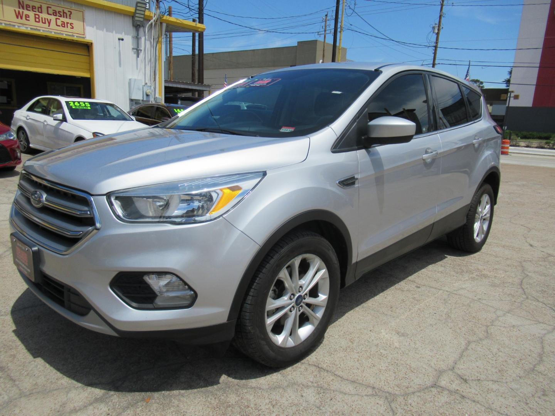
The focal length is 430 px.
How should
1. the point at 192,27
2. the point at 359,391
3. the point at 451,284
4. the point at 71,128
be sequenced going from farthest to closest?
the point at 192,27, the point at 71,128, the point at 451,284, the point at 359,391

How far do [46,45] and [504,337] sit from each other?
16010 mm

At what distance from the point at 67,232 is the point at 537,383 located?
8.68 feet

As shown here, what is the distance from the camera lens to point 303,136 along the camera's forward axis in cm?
254

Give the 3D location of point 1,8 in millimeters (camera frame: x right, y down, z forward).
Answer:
(-8205, -5934, 12859)

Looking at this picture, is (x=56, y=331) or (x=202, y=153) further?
(x=56, y=331)

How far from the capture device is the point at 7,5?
1298 cm

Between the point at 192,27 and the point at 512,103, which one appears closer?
the point at 192,27

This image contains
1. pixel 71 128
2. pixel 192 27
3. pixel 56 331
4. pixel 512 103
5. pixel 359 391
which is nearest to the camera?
pixel 359 391

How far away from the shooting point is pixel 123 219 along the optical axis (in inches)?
75.5

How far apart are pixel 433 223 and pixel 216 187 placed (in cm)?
225

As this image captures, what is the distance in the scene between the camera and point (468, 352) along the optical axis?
2729 millimetres

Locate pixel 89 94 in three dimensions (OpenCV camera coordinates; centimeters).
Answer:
(-851, -515, 1955)

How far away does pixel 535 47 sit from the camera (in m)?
43.8

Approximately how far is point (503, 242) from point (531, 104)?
46540mm

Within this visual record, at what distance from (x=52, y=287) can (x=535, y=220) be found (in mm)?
6466

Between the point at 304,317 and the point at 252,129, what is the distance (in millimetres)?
1245

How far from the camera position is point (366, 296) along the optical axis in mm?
3496

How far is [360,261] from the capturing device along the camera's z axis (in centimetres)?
287

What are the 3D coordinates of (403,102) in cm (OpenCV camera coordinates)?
(96, -80, 328)

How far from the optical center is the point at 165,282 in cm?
196

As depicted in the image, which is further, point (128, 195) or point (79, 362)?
point (79, 362)

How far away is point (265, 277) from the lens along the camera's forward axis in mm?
2158
